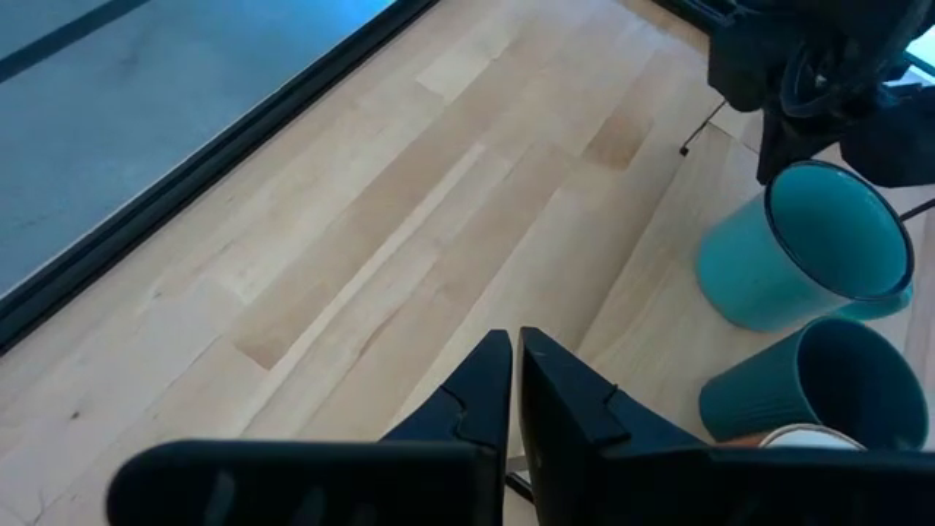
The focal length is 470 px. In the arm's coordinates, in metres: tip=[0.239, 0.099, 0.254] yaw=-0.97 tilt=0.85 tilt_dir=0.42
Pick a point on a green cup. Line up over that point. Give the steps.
Green cup: pixel (833, 380)
Going straight down, the gripper lands at: (414, 463)
Offset right in the image ≈ 0.257 m
Offset up in the image ≈ 0.042 m
Image right, in the arm's axes = (cos(yaw), sin(yaw)) = (cos(-0.97), sin(-0.97)) = (0.565, -0.825)
Image up, in the arm's axes = (-sin(yaw), cos(yaw)) = (0.825, 0.565)
Move = offset right × image right + offset up × image up = 0.257 × (0.565, -0.825) + 0.042 × (0.825, 0.565) = (0.180, -0.188) m
New position = tip + move = (0.239, 0.099) + (0.180, -0.188) = (0.419, -0.089) m
Length of the move = √(0.180² + (-0.188)²) = 0.260 m
Lined up before the move (within 0.02 m)? 0.260 ≥ 0.02, so no
